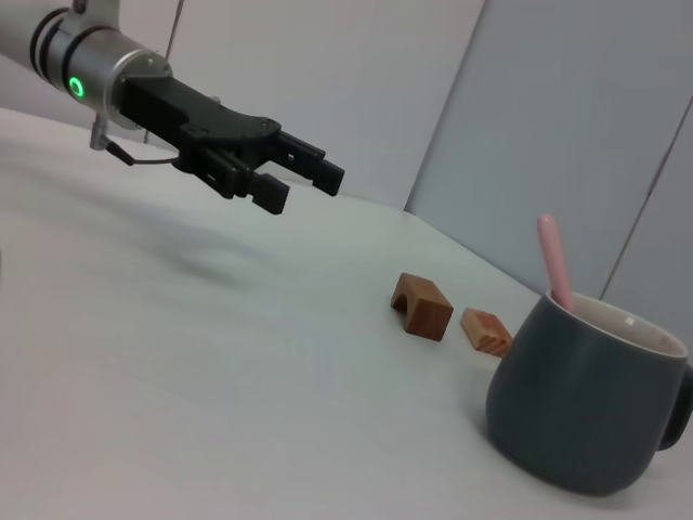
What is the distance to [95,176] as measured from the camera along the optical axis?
604mm

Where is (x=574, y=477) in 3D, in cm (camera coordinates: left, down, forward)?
(-11.4, 11.1, 34.1)

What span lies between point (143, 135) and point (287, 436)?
24.91 inches

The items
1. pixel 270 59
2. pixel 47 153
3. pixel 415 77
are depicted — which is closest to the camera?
pixel 47 153

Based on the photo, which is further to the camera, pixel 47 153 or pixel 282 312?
pixel 47 153

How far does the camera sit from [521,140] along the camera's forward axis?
2.840 feet

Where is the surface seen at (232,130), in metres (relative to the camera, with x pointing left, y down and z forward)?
(0.084, -0.090, 0.454)

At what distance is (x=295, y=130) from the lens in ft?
3.022

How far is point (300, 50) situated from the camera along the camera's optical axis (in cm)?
88.0

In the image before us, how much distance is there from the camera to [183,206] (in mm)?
611

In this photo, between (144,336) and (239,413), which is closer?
(239,413)

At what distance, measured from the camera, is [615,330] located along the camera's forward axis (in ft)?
1.288

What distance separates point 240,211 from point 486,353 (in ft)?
0.964

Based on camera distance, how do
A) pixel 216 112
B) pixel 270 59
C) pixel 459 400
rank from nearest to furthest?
1. pixel 459 400
2. pixel 216 112
3. pixel 270 59

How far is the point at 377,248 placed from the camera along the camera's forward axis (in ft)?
2.402

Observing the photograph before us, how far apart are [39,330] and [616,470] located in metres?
0.294

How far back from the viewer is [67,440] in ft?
0.814

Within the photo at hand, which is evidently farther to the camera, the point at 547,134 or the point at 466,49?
the point at 466,49

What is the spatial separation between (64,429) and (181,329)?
119 millimetres

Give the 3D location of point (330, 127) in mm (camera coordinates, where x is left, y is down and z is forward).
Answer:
(33, -193, 941)

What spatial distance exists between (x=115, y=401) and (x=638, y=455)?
0.846ft

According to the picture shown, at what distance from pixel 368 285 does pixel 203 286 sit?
0.595ft

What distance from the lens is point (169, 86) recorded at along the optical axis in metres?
0.473
